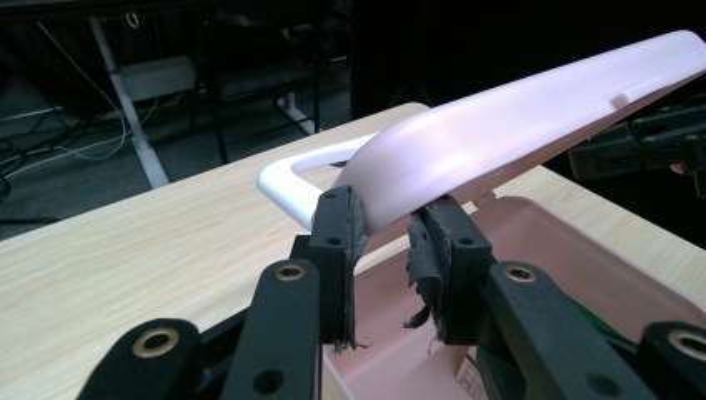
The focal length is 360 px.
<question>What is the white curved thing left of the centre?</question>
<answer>It is a white handle.</answer>
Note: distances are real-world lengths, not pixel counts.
<question>how far between the point at (x=410, y=367) and the point at (x=658, y=260)</question>
<answer>Somewhere around 0.331 meters.</answer>
<question>how much further back is the point at (x=180, y=144) compared to the point at (x=410, y=367)</question>
<answer>The gap is 1.390 meters.</answer>
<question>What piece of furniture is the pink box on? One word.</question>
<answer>Table</answer>
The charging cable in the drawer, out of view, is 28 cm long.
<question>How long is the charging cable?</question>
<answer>28 cm</answer>
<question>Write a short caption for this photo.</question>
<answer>A black robot gripper works at an open pink box on a light wooden table.</answer>
